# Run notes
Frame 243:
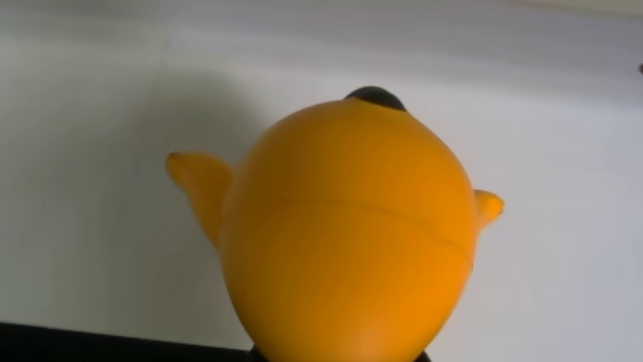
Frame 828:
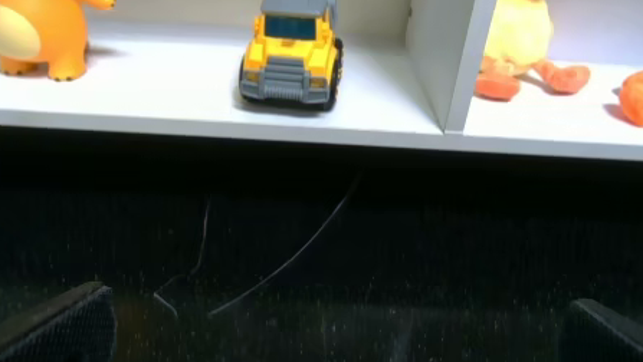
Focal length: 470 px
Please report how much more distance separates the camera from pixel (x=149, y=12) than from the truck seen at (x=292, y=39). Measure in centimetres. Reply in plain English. I'd say 16.7 centimetres.
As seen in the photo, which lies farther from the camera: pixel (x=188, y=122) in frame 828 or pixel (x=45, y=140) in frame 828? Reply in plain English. Pixel (x=45, y=140) in frame 828 sits farther back.
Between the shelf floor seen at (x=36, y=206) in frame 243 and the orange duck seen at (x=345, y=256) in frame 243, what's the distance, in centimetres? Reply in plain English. Roughly 18.8 centimetres in a straight line.
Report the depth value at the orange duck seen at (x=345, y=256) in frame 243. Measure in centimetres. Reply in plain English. Somewhere near 7.2 centimetres.
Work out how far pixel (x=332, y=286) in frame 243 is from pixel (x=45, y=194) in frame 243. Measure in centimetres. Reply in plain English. Straight line: 18.7 centimetres.
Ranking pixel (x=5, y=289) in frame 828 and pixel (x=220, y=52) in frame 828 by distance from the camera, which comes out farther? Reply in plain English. Pixel (x=220, y=52) in frame 828 lies farther out.
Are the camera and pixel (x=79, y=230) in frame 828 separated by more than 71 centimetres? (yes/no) No
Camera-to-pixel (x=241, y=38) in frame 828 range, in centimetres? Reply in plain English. Approximately 43.2 centimetres.
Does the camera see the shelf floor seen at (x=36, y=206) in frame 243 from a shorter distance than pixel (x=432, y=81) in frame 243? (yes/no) Yes
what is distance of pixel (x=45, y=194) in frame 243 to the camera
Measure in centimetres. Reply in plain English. Close to 20.8 centimetres.
